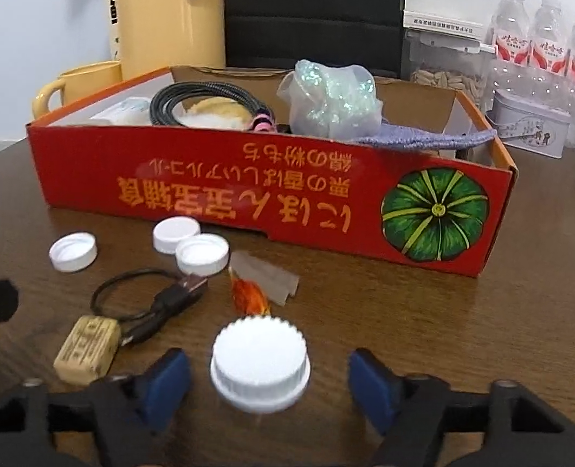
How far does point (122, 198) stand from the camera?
25.9 cm

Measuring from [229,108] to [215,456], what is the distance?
250 millimetres

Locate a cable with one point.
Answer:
[150,300]

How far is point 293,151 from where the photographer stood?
208 mm

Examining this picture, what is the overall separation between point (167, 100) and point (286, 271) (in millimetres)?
165

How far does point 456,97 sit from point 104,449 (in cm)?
40.7

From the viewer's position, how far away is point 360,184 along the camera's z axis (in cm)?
20.9

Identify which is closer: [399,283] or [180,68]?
[399,283]

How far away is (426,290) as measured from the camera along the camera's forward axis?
0.694 ft

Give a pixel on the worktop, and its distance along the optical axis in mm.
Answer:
[567,332], 182 mm

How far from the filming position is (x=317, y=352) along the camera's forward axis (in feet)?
0.57

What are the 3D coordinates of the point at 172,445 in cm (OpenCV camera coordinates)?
(-4.3, 7.9, 13.1)

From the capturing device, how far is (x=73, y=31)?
729 millimetres

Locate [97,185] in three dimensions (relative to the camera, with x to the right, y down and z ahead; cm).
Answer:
(-13.2, -3.6, 25.9)

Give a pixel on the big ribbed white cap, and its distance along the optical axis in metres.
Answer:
[259,373], 0.143 metres

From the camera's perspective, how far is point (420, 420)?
0.07 m

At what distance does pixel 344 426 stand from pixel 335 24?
498mm

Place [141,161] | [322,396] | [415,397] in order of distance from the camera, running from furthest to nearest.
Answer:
1. [141,161]
2. [322,396]
3. [415,397]

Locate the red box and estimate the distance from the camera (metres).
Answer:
(269, 202), 0.231 metres

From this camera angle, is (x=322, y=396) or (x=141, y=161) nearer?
(x=322, y=396)

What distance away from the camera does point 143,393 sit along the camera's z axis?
0.09 m
